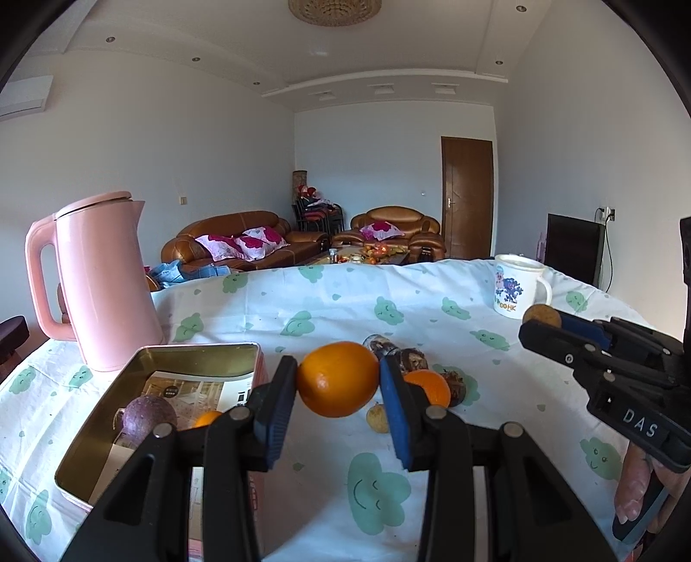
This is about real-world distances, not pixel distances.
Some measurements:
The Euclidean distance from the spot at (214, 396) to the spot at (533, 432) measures 312 millimetres.
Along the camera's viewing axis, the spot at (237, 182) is 3189 millimetres out.
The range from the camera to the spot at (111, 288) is 231 millimetres.
